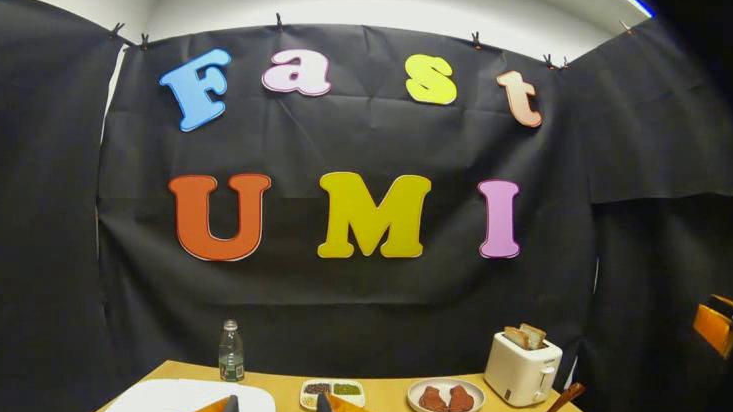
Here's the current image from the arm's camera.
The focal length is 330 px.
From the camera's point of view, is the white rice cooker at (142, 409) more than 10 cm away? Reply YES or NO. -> YES
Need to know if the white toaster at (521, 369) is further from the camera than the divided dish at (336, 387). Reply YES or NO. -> NO
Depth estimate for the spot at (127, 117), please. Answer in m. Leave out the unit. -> 0.817
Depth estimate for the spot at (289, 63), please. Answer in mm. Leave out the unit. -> 961
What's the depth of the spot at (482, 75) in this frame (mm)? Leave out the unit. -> 1058
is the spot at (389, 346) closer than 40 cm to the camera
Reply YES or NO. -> NO
